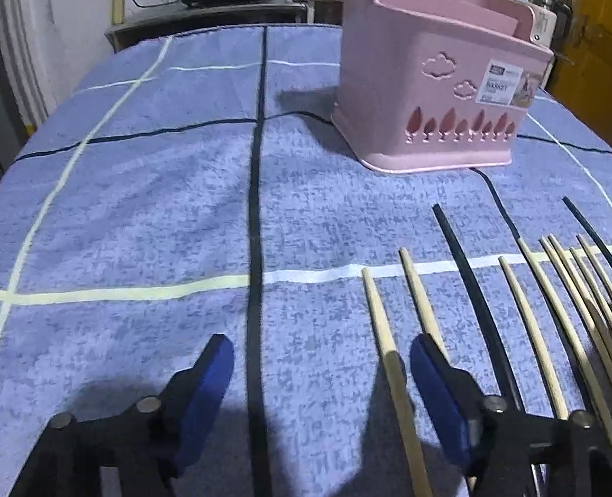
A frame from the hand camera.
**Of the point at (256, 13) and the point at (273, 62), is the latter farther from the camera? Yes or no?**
No.

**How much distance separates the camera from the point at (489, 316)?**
The point at (489, 316) lies at roughly 14.0 cm from the camera.

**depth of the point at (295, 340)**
The distance between the lens and the point at (295, 340) is 13.3 cm.

